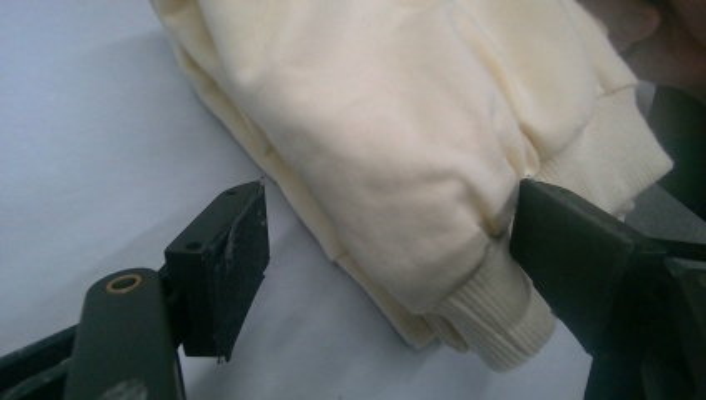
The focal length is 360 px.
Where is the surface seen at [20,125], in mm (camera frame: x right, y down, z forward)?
(-107, -24, 116)

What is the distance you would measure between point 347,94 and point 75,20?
132 mm

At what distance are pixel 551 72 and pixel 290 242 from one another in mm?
99

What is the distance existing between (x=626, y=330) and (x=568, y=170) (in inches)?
2.37

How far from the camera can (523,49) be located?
0.380 feet

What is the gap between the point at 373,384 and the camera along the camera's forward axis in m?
0.108

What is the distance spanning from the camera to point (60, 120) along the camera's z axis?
0.397 ft

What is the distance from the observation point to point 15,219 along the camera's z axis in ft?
0.334

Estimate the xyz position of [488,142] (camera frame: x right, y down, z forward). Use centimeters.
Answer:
(3.5, -1.5, 9.3)

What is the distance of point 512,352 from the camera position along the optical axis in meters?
0.095

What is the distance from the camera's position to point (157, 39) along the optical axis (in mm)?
153

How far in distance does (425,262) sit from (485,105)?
0.142 feet

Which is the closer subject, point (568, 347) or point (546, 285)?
point (546, 285)

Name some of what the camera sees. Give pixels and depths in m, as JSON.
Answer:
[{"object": "ribbed cuff", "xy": [490, 322], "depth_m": 0.093}]

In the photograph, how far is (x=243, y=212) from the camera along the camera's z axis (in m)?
0.087

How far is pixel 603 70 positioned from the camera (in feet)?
0.453

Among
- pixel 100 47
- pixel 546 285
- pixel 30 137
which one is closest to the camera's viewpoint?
pixel 546 285

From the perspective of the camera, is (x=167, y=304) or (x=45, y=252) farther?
(x=45, y=252)
